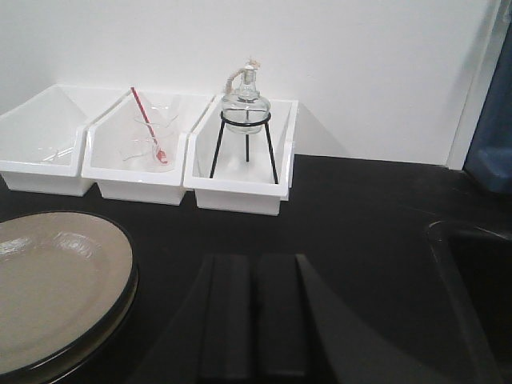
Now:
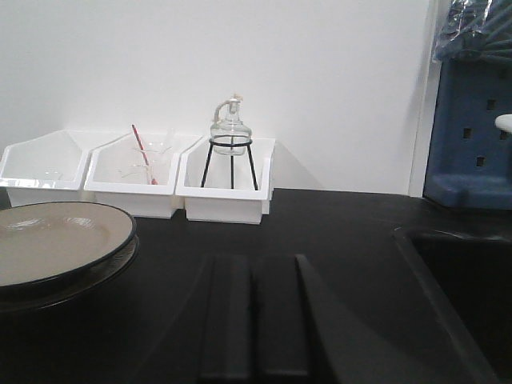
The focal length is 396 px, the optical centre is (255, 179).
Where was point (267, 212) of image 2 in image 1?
[286, 198]
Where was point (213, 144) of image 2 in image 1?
[225, 121]
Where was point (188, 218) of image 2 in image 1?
[198, 205]
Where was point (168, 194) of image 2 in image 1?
[175, 185]
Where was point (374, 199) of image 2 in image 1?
[407, 173]
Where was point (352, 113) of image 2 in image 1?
[391, 72]
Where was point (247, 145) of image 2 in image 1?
[265, 123]
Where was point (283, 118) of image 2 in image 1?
[308, 76]
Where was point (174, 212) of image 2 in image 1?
[183, 196]
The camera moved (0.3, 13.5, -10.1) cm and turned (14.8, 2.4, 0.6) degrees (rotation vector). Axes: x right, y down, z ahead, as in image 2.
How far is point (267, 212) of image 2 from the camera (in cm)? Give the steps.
In image 1: (286, 198)
Lens distortion: small
Corrected for the turn = (286, 198) rotated by (-14.8, -2.4, -0.6) degrees = (271, 304)
Parallax in y = 304 - 212 = 92 px
Pixels from centre = 304 - 179 = 125 px
Depth = (focal length · move down - pixels from centre · move ahead) / parallax = (396 · 13.5 - 125 · (-10.1)) / 92 = (5346 - (-1262.5)) / 92 = 6608.5 / 92 = 71.8 cm
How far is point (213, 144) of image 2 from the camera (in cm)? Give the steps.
In image 1: (225, 121)
Lens distortion: small
Corrected for the turn = (225, 121) rotated by (-14.8, -2.4, -0.6) degrees = (208, 224)
Parallax in y = 224 - 144 = 80 px
Pixels from centre = 224 - 179 = 45 px
Depth = (focal length · move down - pixels from centre · move ahead) / parallax = (396 · 13.5 - 45 · (-10.1)) / 80 = (5346 - (-454.5)) / 80 = 5800.5 / 80 = 72.5 cm
